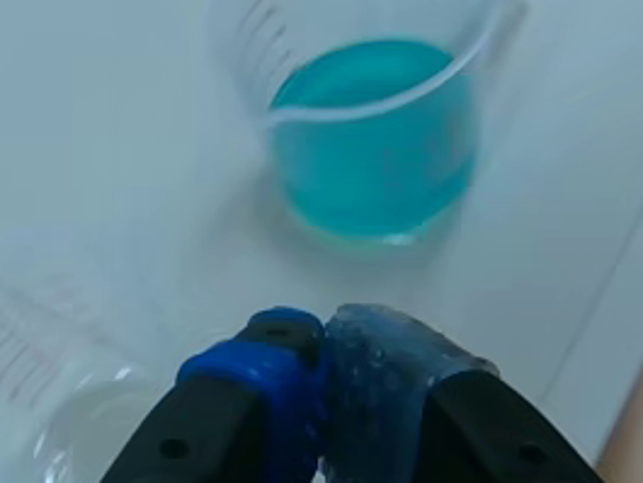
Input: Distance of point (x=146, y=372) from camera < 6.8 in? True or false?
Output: false
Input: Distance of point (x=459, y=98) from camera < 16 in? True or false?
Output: true
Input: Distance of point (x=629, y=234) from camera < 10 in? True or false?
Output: false
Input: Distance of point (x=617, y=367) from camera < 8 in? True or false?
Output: false
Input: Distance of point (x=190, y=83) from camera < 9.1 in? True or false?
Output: false
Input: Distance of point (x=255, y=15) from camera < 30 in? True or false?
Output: true
